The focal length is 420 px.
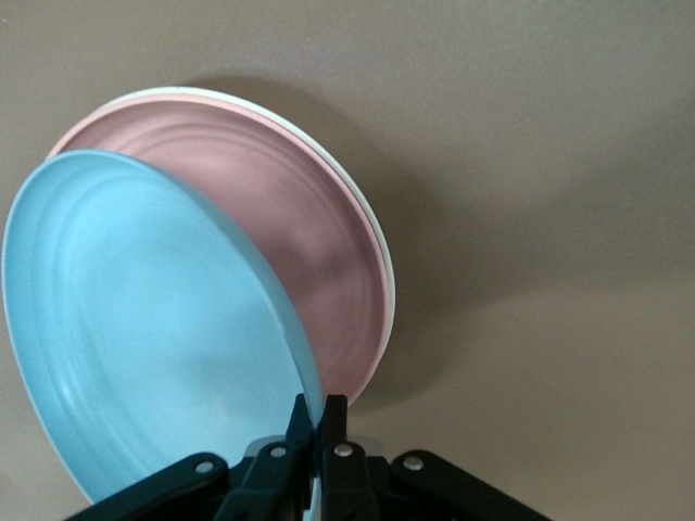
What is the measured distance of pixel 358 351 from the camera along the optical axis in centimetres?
21.2

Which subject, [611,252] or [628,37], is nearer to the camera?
[628,37]

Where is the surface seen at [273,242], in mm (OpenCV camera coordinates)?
(-38, -10, 209)

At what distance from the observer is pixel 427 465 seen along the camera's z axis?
107 millimetres

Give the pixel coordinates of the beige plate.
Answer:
(374, 234)

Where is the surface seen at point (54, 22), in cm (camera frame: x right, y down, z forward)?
(-14.8, -12.0, 20.9)

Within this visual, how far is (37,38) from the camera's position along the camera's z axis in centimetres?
21.4

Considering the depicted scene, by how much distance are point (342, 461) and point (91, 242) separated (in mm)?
151

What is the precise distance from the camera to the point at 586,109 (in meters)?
0.18

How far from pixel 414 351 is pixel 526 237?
0.284 feet

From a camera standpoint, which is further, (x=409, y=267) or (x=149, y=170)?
(x=409, y=267)

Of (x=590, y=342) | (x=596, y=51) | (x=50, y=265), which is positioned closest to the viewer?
(x=596, y=51)

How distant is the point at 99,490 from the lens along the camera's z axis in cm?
21.0

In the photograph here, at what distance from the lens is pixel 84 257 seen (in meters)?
0.19

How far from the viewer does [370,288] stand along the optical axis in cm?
20.3

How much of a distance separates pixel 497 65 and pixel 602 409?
0.626 feet

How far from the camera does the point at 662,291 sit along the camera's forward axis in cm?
20.2

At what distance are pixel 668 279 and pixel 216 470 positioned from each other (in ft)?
0.70
